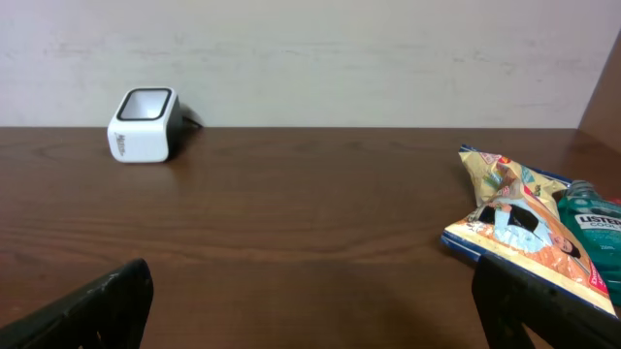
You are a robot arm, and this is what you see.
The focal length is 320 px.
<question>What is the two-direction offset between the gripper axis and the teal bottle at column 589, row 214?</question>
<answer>0.309 m right, 0.113 m down.</answer>
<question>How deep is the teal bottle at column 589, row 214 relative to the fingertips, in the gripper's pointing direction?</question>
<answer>0.224 m.</answer>
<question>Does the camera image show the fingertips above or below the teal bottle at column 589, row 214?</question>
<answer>Below.</answer>
